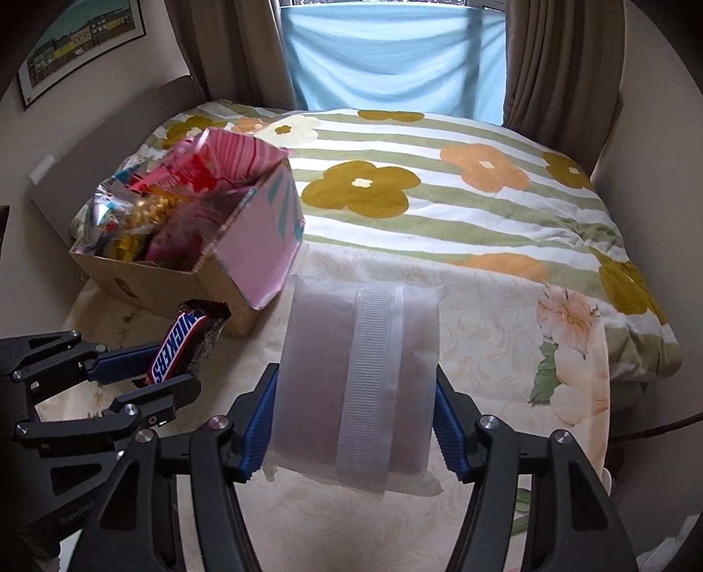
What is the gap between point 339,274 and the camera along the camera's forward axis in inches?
10.76

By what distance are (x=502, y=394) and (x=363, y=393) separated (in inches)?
6.75

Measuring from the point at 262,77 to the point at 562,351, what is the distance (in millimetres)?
1622

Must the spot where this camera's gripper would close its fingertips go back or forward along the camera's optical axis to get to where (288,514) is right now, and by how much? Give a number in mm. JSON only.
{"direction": "forward", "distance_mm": 28}

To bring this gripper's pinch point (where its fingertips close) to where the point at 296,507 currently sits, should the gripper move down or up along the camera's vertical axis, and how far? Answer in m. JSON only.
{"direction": "down", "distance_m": 0.124}

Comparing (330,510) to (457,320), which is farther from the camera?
(457,320)

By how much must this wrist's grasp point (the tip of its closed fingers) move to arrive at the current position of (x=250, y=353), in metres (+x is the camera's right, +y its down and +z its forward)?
(-0.096, 0.013, 0.108)

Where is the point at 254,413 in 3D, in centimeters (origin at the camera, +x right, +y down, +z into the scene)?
(-3.2, 3.8, 8.0)

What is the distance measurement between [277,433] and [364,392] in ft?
0.124

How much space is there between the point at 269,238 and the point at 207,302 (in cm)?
11.5

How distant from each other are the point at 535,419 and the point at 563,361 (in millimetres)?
69

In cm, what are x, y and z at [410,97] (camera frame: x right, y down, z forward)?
(29.8, -103.7, 106.9)

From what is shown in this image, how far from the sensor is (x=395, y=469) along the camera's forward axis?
0.254ft

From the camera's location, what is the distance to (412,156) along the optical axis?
0.724 m

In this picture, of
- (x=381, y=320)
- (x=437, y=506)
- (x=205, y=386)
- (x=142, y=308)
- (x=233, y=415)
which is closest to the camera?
(x=233, y=415)

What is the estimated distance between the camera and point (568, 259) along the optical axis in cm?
42.8

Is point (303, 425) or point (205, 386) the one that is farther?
point (205, 386)

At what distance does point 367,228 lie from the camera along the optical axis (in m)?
0.563

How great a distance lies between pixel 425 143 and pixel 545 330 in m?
0.778

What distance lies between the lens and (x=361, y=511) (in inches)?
6.20

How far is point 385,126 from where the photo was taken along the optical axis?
838 mm

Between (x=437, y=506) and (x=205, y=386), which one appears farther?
(x=205, y=386)

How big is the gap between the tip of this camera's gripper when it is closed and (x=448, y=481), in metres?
0.130

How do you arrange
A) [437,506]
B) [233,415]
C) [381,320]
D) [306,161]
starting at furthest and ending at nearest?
[306,161] → [437,506] → [381,320] → [233,415]

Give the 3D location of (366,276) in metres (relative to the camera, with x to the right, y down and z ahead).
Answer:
(0.015, -0.024, 0.269)

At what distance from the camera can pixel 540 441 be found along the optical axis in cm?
6.4

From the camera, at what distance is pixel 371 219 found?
1.900ft
